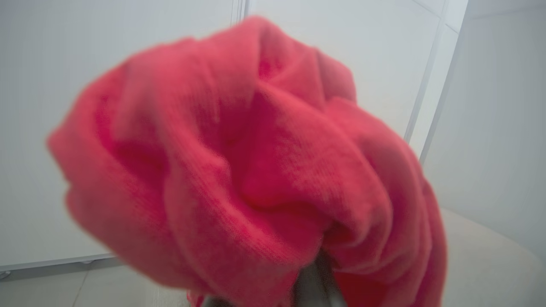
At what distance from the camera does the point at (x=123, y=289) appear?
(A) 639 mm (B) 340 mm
A
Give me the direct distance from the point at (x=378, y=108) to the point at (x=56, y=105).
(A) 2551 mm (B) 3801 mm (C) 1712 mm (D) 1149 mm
D
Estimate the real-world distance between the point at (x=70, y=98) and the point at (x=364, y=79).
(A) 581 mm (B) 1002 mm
B
